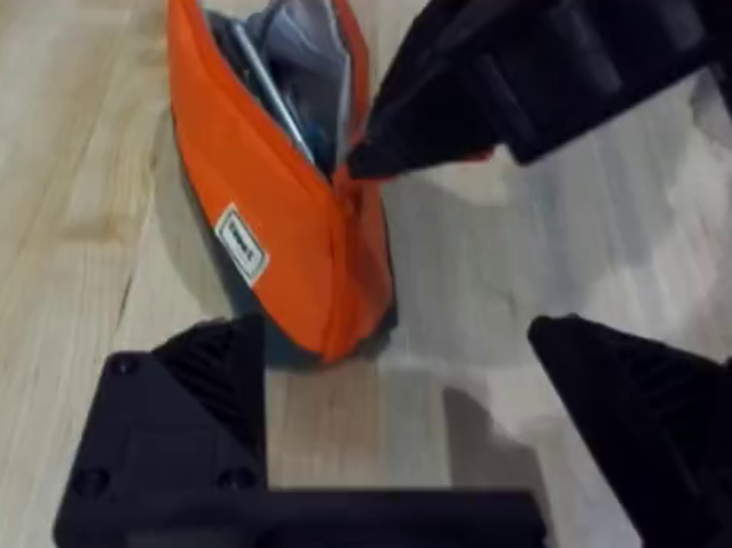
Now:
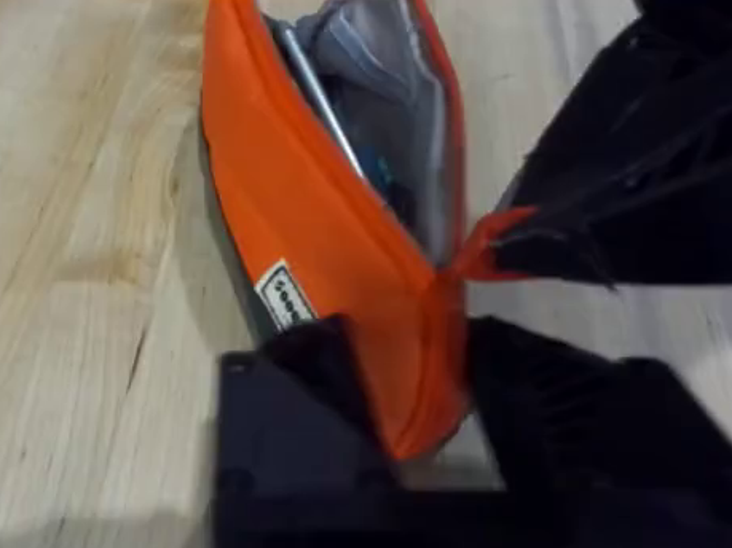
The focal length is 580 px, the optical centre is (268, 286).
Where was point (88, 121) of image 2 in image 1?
[81, 114]
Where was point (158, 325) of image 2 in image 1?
[142, 273]
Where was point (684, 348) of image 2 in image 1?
[594, 270]
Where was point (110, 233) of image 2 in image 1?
[102, 203]
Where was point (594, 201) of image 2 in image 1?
[390, 117]
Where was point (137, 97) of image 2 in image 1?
[122, 92]
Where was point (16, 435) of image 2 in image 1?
[31, 361]
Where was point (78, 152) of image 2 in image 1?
[74, 139]
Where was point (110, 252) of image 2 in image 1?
[102, 218]
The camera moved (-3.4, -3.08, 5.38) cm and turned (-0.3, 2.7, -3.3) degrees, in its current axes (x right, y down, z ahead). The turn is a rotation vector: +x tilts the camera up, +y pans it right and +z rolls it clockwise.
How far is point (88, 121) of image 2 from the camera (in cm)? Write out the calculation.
In image 1: (81, 114)
Lens distortion: small
Without the rotation = (81, 114) rotated by (0.3, -2.7, 3.3) degrees = (61, 96)
Disparity in x = 61 - 88 = -27 px
Pixels from centre = 61 - 268 = -207 px
Depth = (focal length × move right - pixels from centre × move ahead) / disparity = (580 × (-3.4) - (-207) × 5.38) / (-27) = (-1972 - (-1113.66)) / (-27) = -858.34 / (-27) = 31.8 cm
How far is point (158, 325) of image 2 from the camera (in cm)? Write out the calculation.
In image 1: (142, 273)
Lens distortion: small
Without the rotation = (142, 273) rotated by (0.3, -2.7, 3.3) degrees = (114, 262)
Disparity in y = 262 - 325 = -63 px
Pixels from centre = 262 - 286 = -24 px
Depth = (focal length × move down - pixels from centre × move ahead) / disparity = (580 × (-3.08) - (-24) × 5.38) / (-63) = (-1786.4 - (-129.12)) / (-63) = -1657.28 / (-63) = 26.3 cm
